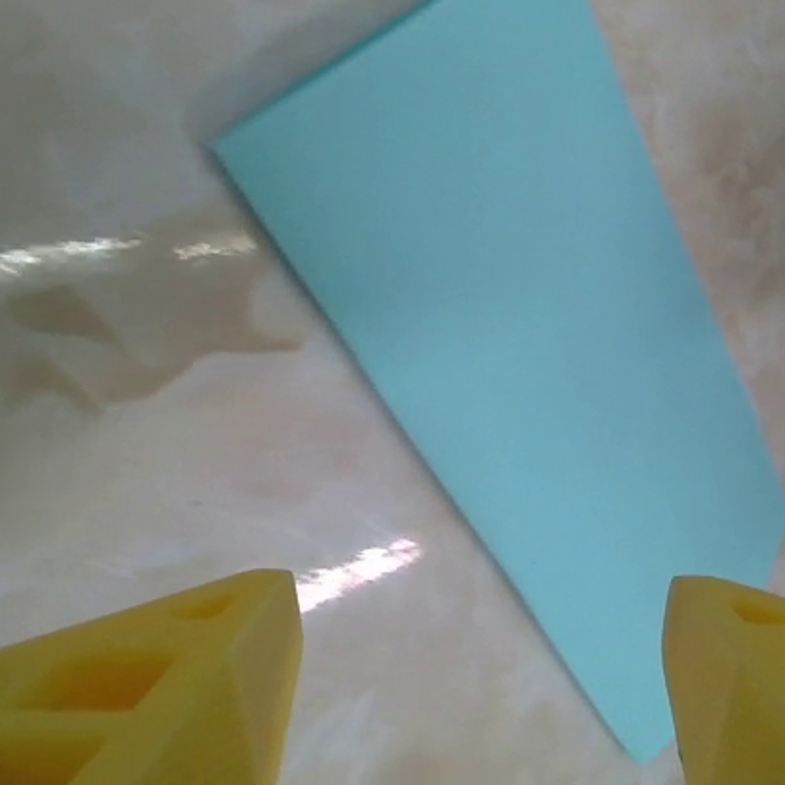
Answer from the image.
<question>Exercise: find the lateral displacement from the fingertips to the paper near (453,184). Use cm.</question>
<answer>left 0.6 cm</answer>
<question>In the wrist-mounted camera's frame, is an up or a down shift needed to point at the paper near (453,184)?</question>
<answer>up</answer>
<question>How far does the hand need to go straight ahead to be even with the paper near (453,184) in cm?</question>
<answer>8.2 cm</answer>
